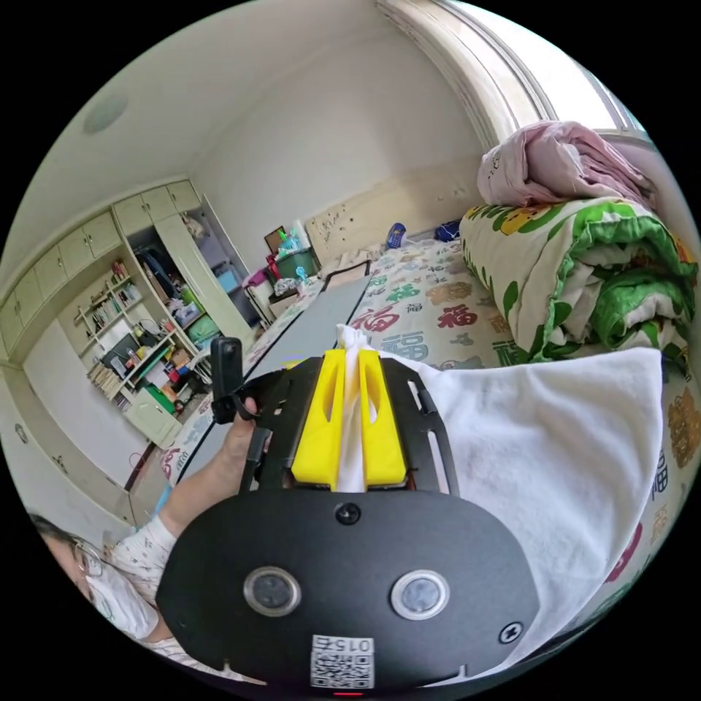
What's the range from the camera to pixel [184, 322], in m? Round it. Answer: 2.91 meters
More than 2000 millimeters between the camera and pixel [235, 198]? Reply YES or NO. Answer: YES
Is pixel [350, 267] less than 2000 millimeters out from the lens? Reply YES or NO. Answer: NO
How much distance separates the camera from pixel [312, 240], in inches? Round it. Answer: 116 inches
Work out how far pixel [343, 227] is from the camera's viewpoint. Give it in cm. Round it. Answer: 267 centimeters
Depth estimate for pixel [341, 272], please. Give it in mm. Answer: 2469 millimeters
